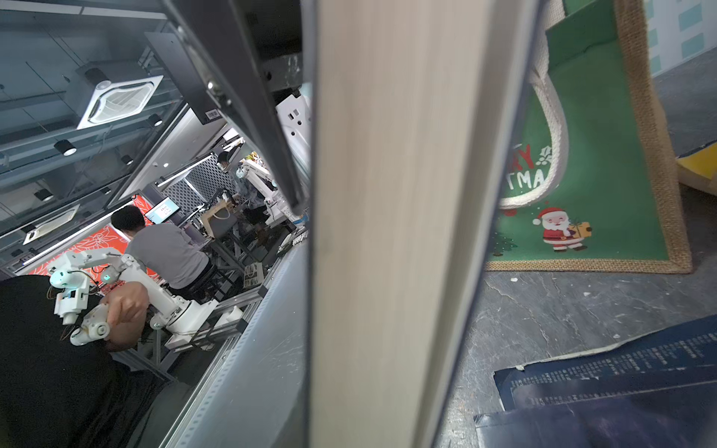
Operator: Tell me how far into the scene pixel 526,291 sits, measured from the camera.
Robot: Approximately 307mm.
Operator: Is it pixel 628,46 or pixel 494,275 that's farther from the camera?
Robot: That would be pixel 494,275.
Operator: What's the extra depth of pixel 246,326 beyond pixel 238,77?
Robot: Roughly 607mm.
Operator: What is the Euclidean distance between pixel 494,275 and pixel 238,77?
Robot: roughly 376mm
